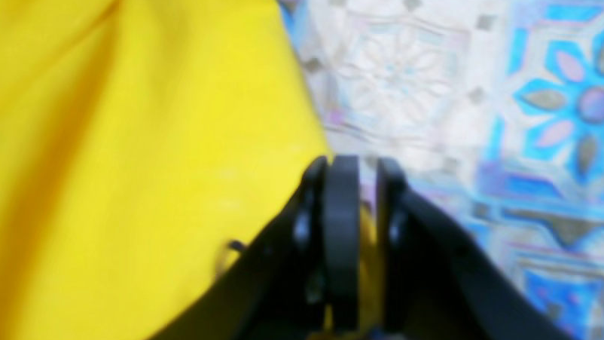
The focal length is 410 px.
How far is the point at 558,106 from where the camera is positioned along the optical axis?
162mm

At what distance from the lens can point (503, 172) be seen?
0.163 meters

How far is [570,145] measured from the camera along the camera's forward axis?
0.158m

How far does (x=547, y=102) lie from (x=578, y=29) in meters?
0.035

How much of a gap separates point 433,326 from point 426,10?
15.3 centimetres

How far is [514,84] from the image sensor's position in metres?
0.169

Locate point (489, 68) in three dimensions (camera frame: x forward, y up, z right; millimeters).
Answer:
(174, 44, 81)

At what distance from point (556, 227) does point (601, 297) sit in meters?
0.032

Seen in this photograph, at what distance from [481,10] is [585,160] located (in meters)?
0.079

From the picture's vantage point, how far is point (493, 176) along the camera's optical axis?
0.164 meters

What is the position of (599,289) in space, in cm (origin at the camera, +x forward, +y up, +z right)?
(14.5, -4.7, 11.8)

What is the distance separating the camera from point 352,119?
0.186m

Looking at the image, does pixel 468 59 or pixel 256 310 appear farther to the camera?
pixel 468 59

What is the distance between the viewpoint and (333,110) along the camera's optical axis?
18.9 centimetres

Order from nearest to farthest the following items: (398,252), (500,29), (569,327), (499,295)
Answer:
(499,295) < (398,252) < (569,327) < (500,29)

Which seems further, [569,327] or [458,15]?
[458,15]

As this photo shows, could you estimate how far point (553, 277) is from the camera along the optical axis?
0.494ft

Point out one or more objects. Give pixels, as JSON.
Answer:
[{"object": "shirt", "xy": [67, 164]}]
